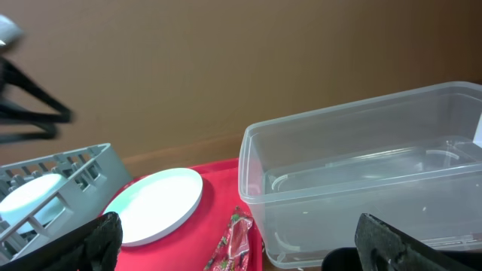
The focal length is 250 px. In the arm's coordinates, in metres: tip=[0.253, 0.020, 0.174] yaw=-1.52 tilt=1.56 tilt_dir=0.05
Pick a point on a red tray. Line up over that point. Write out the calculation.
Red tray: at (181, 252)
Spot straight below the gripper: below the picture
Error right in the picture ≈ -0.130 m
Error up in the picture ≈ 0.160 m
Picture right, in the arm's axes = (cos(yaw), sin(yaw)) = (cos(-1.52), sin(-1.52)) = (0.051, -0.999)
Picture up, in the arm's axes = (-sin(yaw), cos(yaw)) = (0.999, 0.051)
Move = error right · picture right + error up · picture up = -0.130 · (0.051, -0.999) + 0.160 · (0.999, 0.051) = (0.153, 0.138) m
New position = tip + move = (0.253, 0.020) + (0.153, 0.138) = (0.406, 0.158) m
Distance to move = √(0.153² + 0.138²) = 0.206 m
Lined up to begin with (within 0.02 m)? 0.206 ≥ 0.02, so no
